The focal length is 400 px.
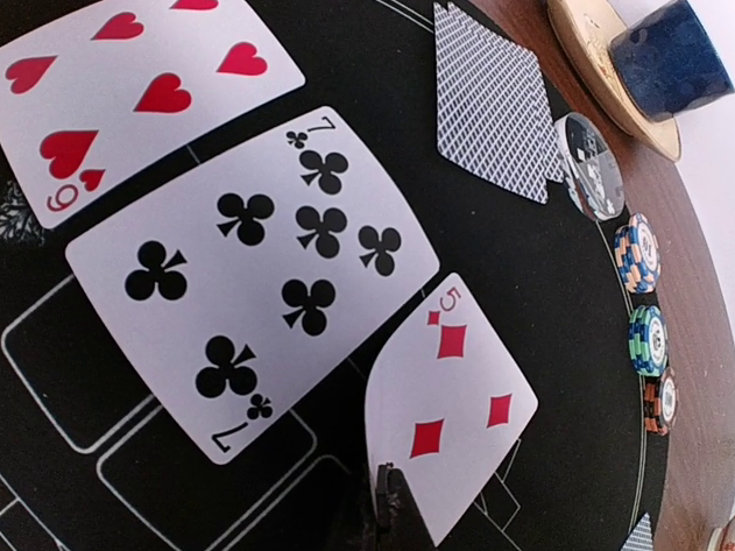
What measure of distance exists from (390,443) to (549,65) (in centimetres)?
23.1

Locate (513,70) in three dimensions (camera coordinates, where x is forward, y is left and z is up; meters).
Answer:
(0.167, -0.071, 0.101)

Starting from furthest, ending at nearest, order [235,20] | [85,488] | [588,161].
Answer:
[588,161] → [235,20] → [85,488]

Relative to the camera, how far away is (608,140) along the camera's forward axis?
0.733 feet

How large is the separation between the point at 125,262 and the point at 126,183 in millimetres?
20

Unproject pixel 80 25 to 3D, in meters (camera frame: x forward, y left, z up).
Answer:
(0.078, 0.084, 0.073)

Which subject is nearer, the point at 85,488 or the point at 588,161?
the point at 85,488

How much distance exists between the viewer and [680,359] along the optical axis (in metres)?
0.228

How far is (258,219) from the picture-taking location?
0.095 metres

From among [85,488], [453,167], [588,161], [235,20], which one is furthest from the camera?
[588,161]

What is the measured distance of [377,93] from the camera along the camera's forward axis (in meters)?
0.124

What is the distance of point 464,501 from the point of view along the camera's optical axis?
0.108m

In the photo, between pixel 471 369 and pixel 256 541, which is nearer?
pixel 256 541

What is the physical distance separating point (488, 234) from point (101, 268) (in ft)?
0.392

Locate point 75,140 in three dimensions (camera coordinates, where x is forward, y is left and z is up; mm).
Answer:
(75, 72, 33)

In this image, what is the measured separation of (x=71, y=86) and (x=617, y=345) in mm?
241

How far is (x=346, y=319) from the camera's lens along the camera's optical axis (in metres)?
0.102

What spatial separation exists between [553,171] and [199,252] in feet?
0.495

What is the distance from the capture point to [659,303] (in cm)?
21.8

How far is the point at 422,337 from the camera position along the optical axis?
11.1 cm

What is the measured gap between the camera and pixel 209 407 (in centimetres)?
8.1

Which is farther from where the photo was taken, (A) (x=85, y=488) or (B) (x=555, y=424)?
(B) (x=555, y=424)

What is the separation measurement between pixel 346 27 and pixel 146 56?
2.84 inches
